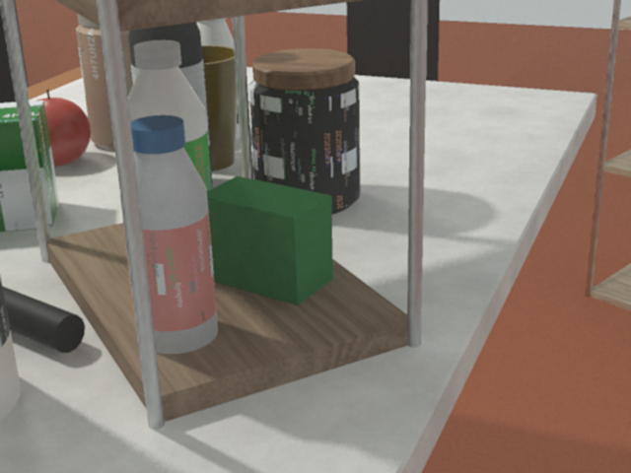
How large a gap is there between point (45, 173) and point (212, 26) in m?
0.25

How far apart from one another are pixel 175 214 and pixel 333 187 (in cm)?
26.3

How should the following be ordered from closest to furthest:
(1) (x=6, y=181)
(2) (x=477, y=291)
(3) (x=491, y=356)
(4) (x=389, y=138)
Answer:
1. (2) (x=477, y=291)
2. (1) (x=6, y=181)
3. (4) (x=389, y=138)
4. (3) (x=491, y=356)

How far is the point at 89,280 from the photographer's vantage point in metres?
0.65

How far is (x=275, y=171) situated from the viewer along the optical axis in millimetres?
762

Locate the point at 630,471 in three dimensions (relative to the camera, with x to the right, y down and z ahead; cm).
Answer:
(54.6, 40.8, 164.4)

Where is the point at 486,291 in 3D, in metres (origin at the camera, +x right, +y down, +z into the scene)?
(0.117, 0.038, 0.650)

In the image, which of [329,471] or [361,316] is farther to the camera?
[361,316]

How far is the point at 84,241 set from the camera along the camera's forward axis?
704 millimetres

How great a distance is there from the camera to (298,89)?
2.396 feet

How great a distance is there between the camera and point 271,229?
591 mm

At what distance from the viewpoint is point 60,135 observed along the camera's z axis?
87.6 centimetres

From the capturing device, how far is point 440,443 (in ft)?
5.68

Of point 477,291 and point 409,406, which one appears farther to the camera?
point 477,291

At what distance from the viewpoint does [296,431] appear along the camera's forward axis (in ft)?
1.67

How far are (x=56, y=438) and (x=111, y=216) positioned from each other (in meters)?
0.31

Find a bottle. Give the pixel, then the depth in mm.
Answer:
(175, 236), 524 mm

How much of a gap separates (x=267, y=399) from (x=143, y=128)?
167 mm
